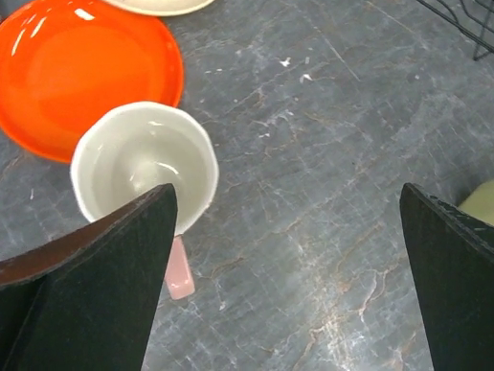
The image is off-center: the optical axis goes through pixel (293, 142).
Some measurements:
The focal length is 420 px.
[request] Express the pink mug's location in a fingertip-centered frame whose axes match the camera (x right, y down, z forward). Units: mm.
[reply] [-96, -13, 123]
